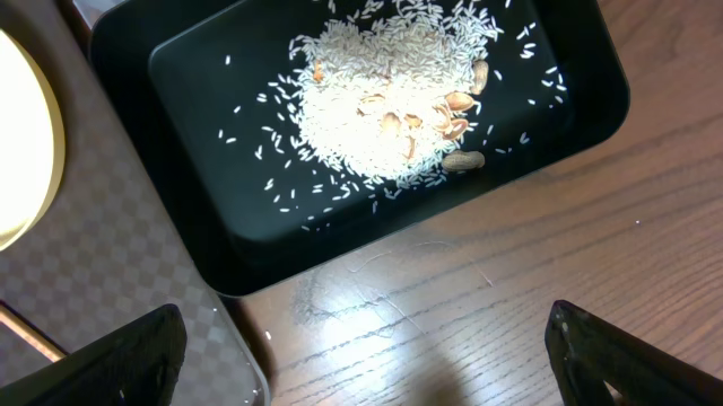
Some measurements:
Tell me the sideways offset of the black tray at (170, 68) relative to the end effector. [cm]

left by 13.1

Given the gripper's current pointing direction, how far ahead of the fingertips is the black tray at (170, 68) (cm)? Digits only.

19.4

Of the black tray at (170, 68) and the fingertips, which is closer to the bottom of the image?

the fingertips

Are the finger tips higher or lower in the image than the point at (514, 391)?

higher

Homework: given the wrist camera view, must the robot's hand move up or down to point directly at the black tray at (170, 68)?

up

